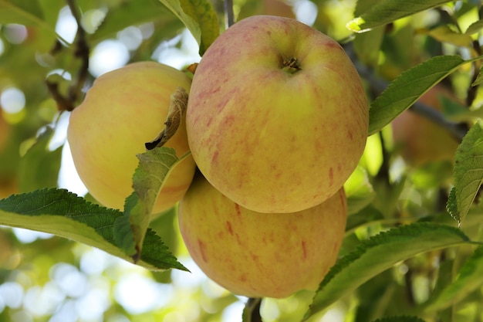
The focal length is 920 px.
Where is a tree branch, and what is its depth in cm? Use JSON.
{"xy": [414, 107], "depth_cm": 60.8}
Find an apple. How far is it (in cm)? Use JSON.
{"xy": [277, 114], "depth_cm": 35.7}
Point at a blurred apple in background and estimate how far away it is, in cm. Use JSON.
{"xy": [424, 133], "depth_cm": 67.6}
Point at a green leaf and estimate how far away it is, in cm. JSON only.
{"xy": [145, 195], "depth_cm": 35.6}
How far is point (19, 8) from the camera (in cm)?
57.9
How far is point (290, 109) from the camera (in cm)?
35.7
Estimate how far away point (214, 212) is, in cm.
41.4
